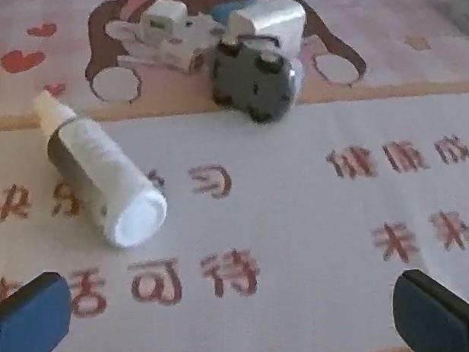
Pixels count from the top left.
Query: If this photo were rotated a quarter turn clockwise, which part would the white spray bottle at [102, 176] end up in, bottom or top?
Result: top
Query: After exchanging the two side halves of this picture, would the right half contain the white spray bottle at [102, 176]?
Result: yes
